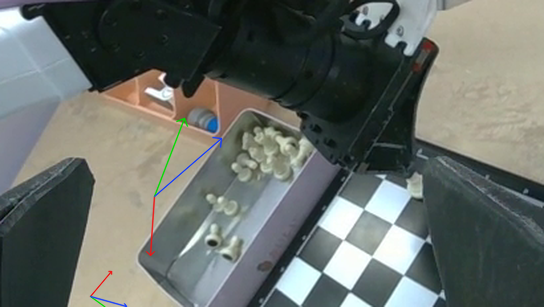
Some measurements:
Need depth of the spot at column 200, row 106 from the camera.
68 centimeters
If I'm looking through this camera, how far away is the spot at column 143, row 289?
61 centimeters
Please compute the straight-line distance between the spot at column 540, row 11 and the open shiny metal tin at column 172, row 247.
42 centimeters
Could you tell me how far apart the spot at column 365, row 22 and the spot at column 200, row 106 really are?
34 centimeters
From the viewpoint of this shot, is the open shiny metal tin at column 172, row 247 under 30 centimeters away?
no
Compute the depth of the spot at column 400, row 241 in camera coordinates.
46 centimeters
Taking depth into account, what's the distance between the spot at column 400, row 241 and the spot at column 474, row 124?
13 centimeters
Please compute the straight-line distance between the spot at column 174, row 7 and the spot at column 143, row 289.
41 centimeters
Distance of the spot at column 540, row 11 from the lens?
53 centimeters
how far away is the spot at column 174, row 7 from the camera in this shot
26 centimeters
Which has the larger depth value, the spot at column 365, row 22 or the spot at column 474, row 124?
the spot at column 474, row 124
